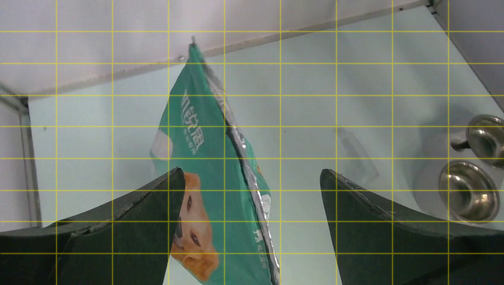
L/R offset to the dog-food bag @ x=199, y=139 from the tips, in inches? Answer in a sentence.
That's 2.0 inches to the left.

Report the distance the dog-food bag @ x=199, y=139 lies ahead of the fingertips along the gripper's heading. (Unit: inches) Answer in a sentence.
The dog-food bag @ x=199, y=139 is 3.1 inches ahead.

